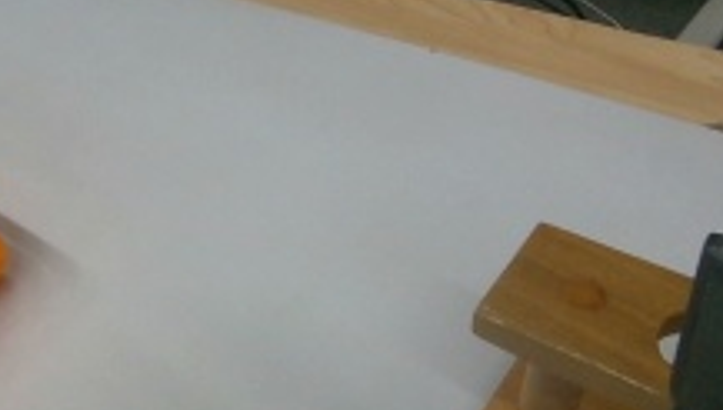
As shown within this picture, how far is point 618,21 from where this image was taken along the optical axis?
5.340ft

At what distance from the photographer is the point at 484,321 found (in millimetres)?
169

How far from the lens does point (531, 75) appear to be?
42.2cm

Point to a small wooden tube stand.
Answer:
(584,398)

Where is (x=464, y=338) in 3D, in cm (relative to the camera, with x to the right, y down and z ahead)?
(3.6, 4.8, 26.7)

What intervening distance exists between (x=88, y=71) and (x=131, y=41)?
0.118ft

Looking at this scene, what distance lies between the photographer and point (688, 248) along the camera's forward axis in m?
0.297

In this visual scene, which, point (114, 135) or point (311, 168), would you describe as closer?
point (311, 168)

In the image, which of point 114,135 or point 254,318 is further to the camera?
point 114,135

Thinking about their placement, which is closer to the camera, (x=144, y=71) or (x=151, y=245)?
(x=151, y=245)

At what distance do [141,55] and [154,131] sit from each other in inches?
3.15

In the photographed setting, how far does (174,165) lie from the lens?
34.5cm

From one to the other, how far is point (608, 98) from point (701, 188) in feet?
0.224

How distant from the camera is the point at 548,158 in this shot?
1.113ft

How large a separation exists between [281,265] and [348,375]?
0.059 m

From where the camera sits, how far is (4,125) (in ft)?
1.235

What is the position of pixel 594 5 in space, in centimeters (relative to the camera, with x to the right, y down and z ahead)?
(49.5, -43.4, 167.8)

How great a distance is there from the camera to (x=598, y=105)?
366 millimetres
